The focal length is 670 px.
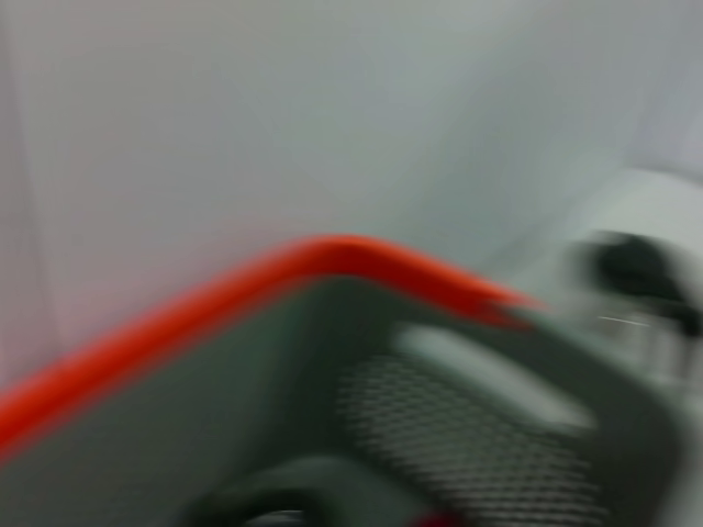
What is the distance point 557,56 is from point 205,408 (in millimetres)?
459

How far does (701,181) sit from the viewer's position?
0.827 m

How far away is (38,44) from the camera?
28.0cm

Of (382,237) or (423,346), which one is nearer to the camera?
(423,346)

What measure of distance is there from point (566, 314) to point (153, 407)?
42.4 cm

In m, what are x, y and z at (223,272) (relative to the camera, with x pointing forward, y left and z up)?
(0.426, 0.076, -0.005)

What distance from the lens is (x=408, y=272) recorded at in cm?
38.5

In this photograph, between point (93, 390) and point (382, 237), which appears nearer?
point (93, 390)

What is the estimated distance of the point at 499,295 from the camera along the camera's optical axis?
14.60 inches

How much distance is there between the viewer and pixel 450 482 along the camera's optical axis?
427mm

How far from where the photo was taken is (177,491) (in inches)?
16.79

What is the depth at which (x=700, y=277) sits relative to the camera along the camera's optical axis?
70.5 centimetres

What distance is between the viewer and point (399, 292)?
0.388 meters

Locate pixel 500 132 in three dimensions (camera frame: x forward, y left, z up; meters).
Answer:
(0.617, -0.144, 0.122)

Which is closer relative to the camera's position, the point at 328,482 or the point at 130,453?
the point at 130,453

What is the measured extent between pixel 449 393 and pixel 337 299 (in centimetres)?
8.8

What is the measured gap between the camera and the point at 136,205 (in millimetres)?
355

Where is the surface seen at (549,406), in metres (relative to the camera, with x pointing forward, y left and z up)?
(0.352, -0.108, -0.074)

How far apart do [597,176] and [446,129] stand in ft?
1.242

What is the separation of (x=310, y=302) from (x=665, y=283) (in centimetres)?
29.5

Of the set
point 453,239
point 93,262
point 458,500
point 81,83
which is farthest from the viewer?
point 453,239

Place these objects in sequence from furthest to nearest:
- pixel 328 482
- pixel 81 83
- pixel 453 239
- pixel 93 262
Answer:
pixel 453 239
pixel 328 482
pixel 93 262
pixel 81 83

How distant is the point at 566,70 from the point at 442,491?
435 mm
